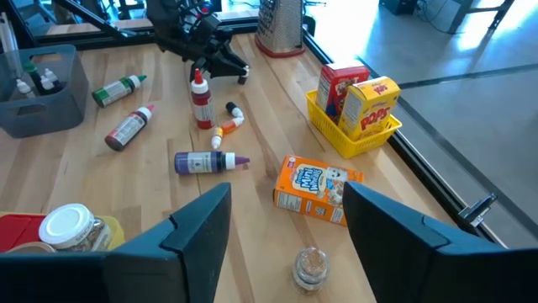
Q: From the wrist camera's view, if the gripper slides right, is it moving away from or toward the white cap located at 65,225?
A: Away from
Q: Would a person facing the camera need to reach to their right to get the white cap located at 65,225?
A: Yes
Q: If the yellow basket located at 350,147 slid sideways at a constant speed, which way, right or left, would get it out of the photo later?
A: Left
